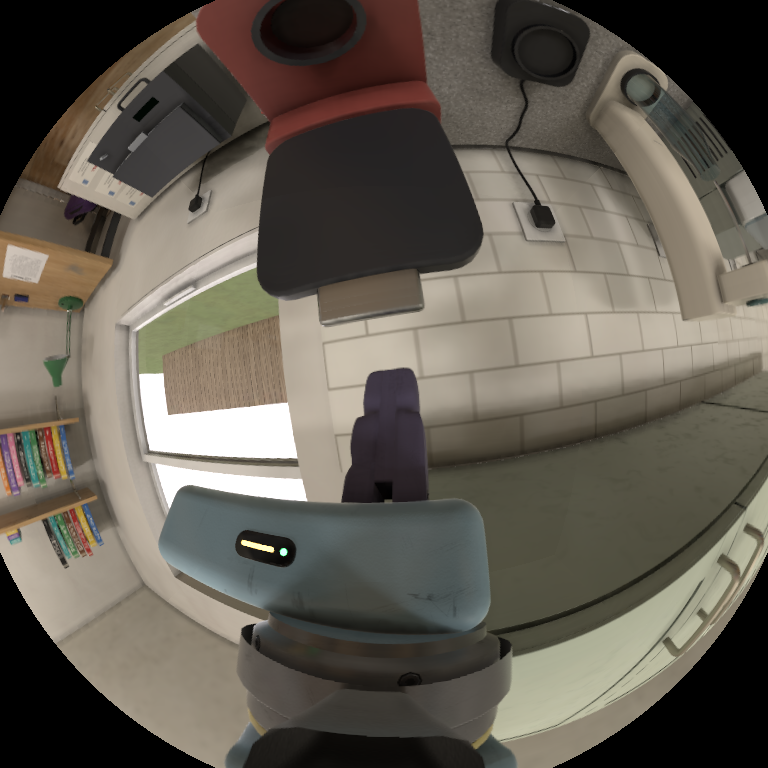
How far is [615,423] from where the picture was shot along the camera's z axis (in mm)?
317

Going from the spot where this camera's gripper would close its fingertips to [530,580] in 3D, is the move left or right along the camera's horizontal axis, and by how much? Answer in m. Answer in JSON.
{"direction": "right", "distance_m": 0.096}

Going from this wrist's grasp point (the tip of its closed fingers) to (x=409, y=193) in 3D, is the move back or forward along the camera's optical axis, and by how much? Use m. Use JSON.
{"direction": "back", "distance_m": 0.019}

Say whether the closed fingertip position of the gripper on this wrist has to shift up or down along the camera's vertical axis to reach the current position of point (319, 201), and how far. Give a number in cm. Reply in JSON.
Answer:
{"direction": "up", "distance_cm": 9.7}

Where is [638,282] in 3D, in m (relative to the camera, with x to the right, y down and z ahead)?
(0.508, -0.203, 0.290)

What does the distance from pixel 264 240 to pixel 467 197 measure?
11.0 cm

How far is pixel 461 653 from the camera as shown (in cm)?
2.6

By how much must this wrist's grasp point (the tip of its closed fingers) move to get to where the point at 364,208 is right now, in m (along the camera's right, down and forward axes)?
(-0.013, -0.086, -0.015)

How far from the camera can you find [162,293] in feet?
1.69

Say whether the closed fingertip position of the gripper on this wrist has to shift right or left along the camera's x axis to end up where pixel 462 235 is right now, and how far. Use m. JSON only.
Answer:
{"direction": "right", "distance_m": 0.033}

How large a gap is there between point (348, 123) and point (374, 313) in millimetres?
144

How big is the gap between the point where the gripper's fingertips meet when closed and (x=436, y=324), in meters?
0.27

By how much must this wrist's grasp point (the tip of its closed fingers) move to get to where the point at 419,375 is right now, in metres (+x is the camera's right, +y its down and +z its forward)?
(0.050, -0.012, 0.255)

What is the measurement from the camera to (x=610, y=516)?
0.14 metres

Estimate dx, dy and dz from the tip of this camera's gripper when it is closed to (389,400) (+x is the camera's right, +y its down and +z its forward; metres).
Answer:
(-0.001, 0.007, -0.020)

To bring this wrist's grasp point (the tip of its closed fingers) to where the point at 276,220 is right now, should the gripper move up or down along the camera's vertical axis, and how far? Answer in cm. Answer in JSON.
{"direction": "up", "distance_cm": 9.1}

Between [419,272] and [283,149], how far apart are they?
0.457ft

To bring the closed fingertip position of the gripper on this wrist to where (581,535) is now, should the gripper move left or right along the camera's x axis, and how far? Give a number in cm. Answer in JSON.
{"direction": "right", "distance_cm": 16.0}

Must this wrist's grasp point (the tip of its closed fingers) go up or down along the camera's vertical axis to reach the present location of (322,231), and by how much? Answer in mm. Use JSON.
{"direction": "up", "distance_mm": 76}

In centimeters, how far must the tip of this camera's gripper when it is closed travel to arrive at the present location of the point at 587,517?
22.2
